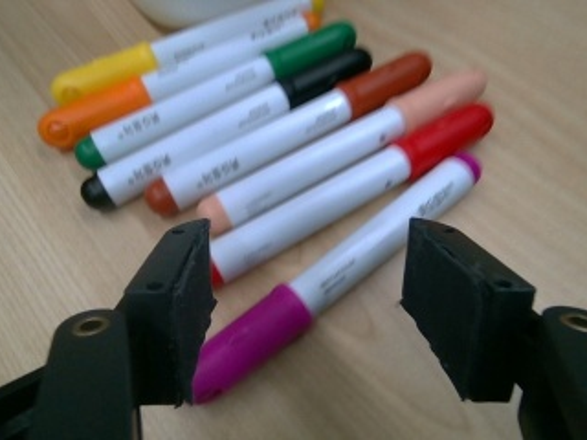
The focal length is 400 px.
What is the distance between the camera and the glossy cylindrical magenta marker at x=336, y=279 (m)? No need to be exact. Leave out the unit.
0.13
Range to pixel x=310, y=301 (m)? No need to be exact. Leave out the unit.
0.13
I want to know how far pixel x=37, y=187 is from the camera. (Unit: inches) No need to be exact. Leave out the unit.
6
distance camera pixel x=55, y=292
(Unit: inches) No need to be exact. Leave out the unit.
6
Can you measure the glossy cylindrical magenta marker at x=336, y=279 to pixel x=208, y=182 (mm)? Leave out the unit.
59
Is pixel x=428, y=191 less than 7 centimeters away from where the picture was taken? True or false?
false
